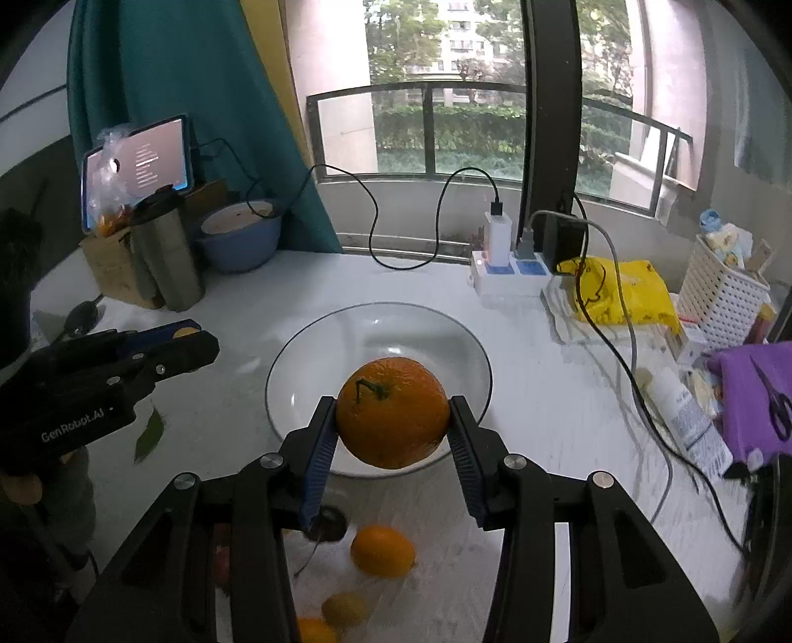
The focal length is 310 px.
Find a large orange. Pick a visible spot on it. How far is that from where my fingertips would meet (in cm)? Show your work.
Where the fingertips would meet: at (394, 406), depth ≈ 12.9 cm
Large orange: at (392, 411), depth ≈ 9.6 cm
Forward = object depth - fingertip depth = 9.6 - 12.9 = -3.3 cm
Right of the fingertips ≈ -0.1 cm
Down from the fingertips ≈ -0.8 cm
Total distance = sqrt(forward^2 + right^2 + down^2) = sqrt((-3.3)^2 + (-0.1)^2 + (-0.8)^2) = 3.4 cm
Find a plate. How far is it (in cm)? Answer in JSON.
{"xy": [297, 356], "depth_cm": 26.2}
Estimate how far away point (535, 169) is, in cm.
34.5
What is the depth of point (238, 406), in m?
0.243
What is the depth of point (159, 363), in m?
0.115
